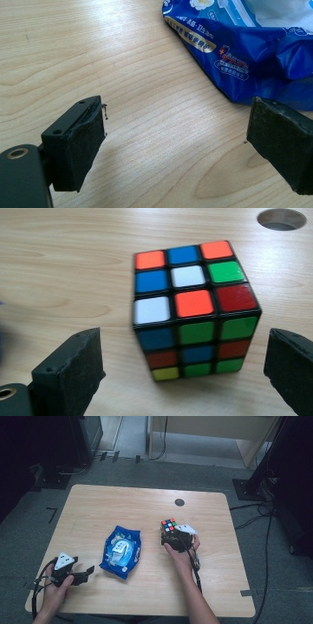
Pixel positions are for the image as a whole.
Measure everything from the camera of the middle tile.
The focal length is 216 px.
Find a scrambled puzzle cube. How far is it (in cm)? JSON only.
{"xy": [194, 309], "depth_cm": 9.3}
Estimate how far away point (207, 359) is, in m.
0.118
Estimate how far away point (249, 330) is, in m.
0.091
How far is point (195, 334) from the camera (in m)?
0.098
